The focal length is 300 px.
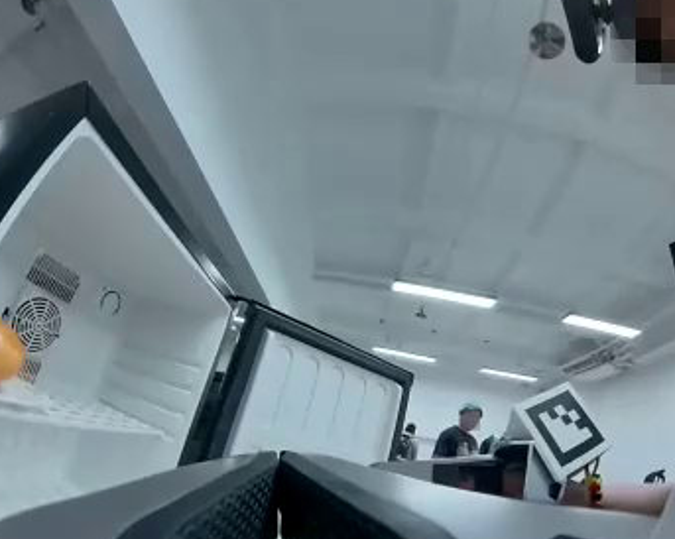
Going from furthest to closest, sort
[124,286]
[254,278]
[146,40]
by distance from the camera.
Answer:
[254,278] > [146,40] > [124,286]

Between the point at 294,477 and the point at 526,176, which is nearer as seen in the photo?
the point at 294,477

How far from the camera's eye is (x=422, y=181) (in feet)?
10.404

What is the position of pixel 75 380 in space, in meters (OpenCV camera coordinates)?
(-0.436, 0.184, 0.356)

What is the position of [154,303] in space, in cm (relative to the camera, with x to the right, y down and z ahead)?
(-34.4, 6.1, 48.8)

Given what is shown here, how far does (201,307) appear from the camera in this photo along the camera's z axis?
1.552 ft

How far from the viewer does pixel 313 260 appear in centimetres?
463.1

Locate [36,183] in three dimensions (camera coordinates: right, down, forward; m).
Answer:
(-0.208, -0.069, 0.142)

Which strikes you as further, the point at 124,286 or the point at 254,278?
the point at 254,278

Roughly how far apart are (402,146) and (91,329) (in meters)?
3.006

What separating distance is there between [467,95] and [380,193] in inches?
53.99

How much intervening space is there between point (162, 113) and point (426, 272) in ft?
12.631

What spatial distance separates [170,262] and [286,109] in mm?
2706

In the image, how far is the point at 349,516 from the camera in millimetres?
64

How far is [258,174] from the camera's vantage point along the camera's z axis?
230.5 centimetres

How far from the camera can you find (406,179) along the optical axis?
10.480 feet

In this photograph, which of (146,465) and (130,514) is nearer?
(130,514)

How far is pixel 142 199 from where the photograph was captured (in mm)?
255

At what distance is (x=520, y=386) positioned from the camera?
5.618 m

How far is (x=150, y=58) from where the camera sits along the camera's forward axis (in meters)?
0.991

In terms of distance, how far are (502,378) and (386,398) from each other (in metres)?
6.475

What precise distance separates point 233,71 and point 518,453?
2209 mm

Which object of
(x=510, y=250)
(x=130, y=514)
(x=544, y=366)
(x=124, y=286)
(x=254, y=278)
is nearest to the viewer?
(x=130, y=514)
